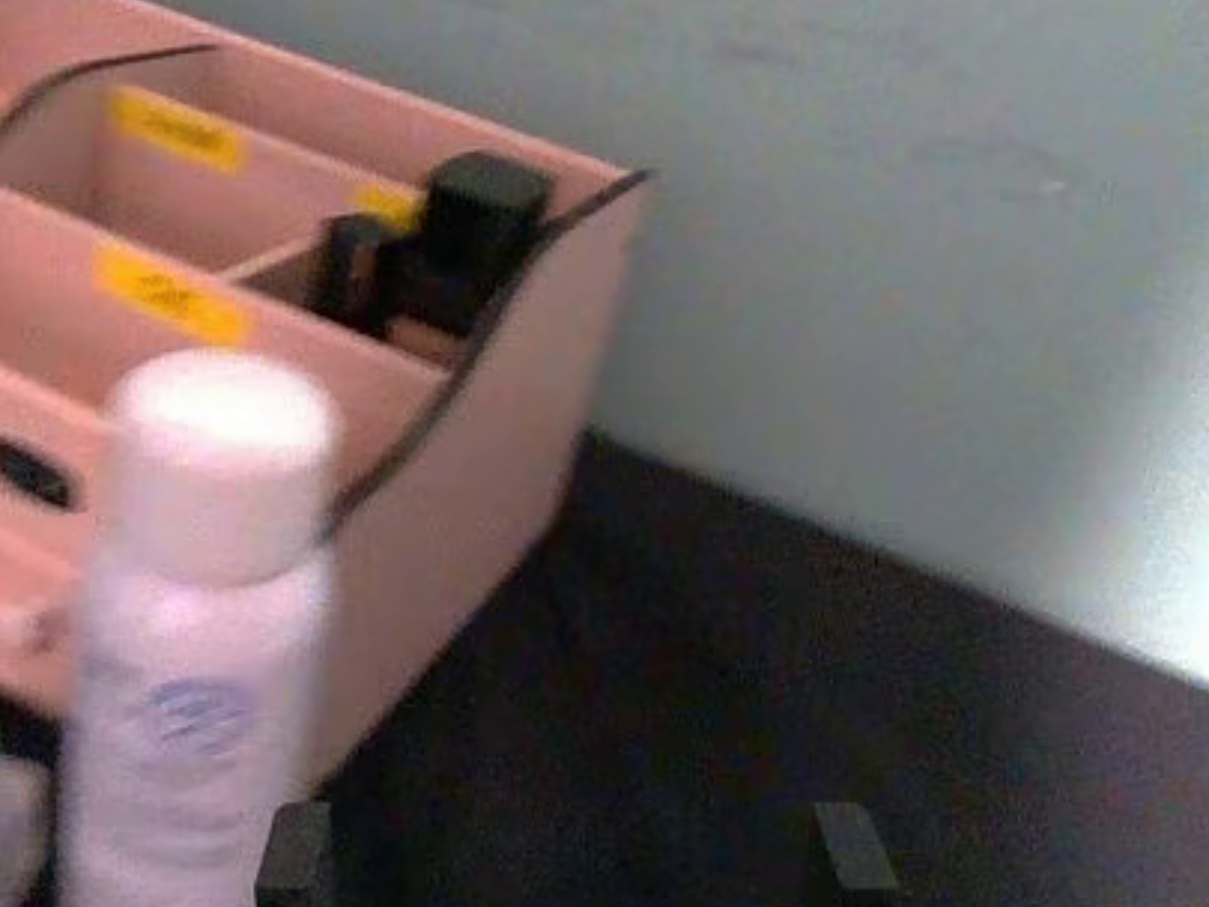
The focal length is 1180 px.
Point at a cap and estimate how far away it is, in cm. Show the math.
Location: (228, 437)
Endpoints: (219, 583), (225, 354)
Size in pixels = √((225 - 219)² + (583 - 354)²) = 229 px
True size ≈ 3.8 cm
Depth = focal length · true size / size in pixels = 1180 · 3.8 / 229 = 19.6 cm
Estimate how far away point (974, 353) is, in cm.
45.0
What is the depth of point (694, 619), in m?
0.41
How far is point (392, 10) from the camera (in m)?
0.48
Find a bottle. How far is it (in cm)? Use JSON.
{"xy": [201, 625], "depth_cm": 19.0}
